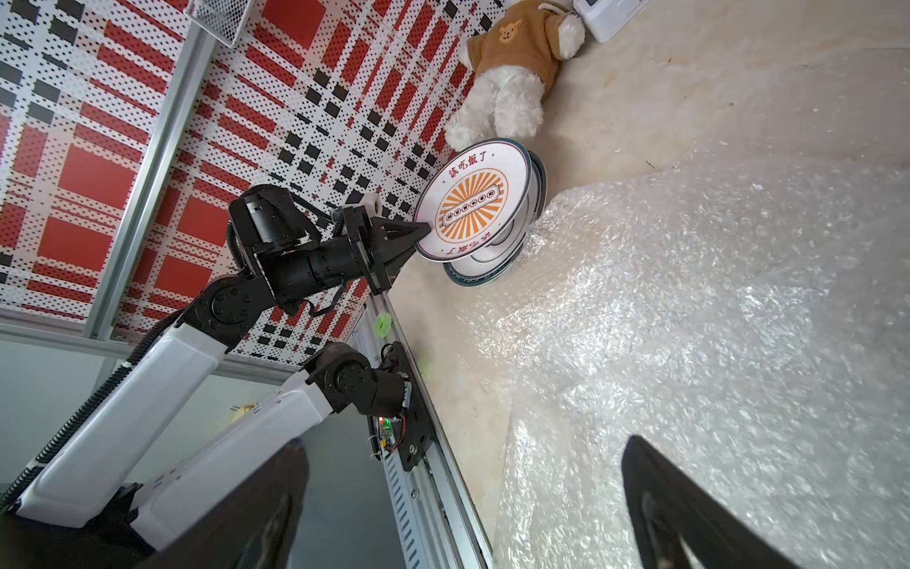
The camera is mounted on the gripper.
how far left or right do the fingers have to go to be in line with the bubble wrap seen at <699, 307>
Use cm. Tell me briefly.
18.6cm right, more or less.
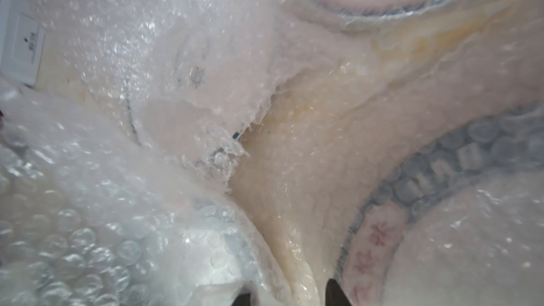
how far left or right do the fingers have to go to be in line with the bubble wrap seen at <480, 66>
Use cm. Tell me briefly.
10.2cm right, more or less.
